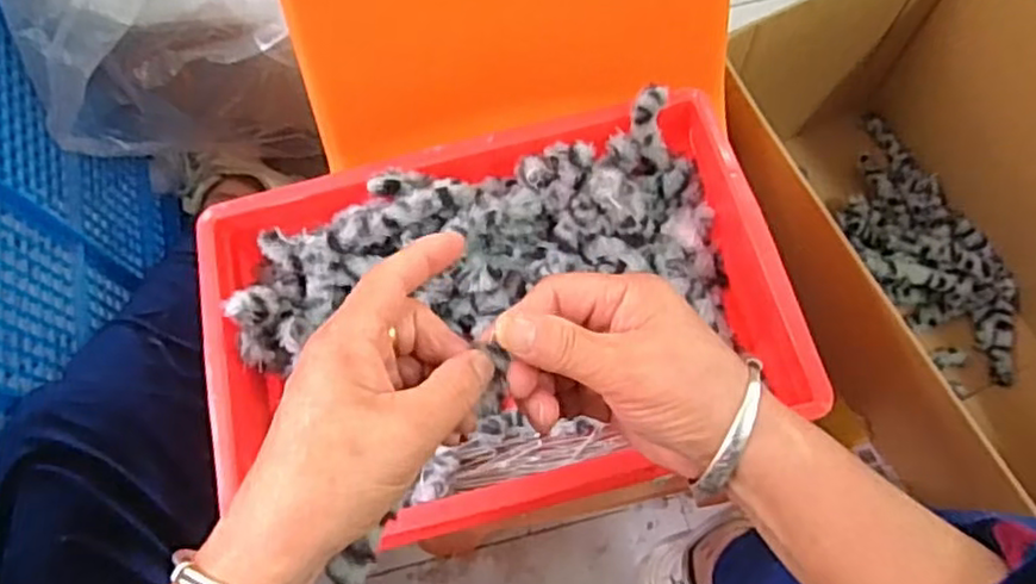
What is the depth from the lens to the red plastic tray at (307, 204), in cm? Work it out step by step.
Edges: (206, 403), (781, 255)
Physical size across the view: about 40.1 cm
Size in the image = sqrt((781 - 206)^2 + (403 - 255)^2) = 594 px
Focal length: about 780 px
Distance = focal length * physical size / size in the image = 780 * 40.1 / 594 = 52.7 cm
